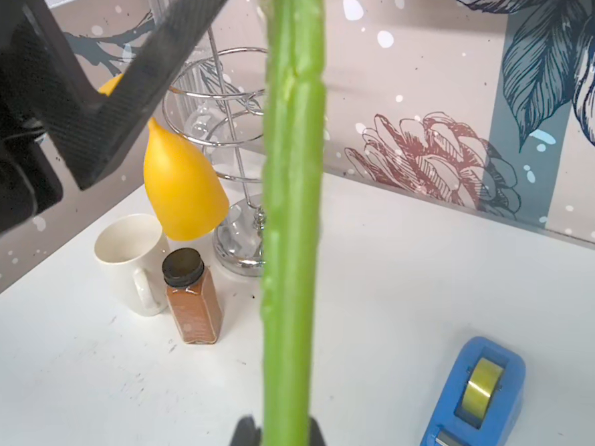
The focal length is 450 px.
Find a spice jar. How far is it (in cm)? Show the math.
Position in the image: (188, 279)
Opposite edges: (179, 249), (205, 343)
Span in the image = √((205 - 179)² + (343 - 249)²) = 98 px
Actual span ≈ 11.0 cm
Depth = focal length · actual span / span in the image = 450 · 11.0 / 98 = 50.5 cm
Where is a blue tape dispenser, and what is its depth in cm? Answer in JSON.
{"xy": [478, 407], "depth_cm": 37.9}
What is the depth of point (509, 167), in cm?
61.0
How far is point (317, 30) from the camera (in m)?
0.063
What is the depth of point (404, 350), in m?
0.481
